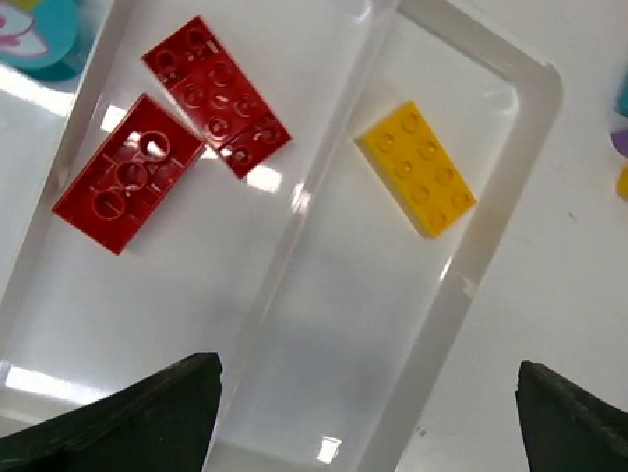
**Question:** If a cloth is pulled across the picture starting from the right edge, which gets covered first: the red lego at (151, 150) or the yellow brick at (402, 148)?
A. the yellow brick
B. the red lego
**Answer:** A

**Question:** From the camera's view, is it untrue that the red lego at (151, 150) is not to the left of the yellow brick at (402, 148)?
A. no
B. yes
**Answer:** B

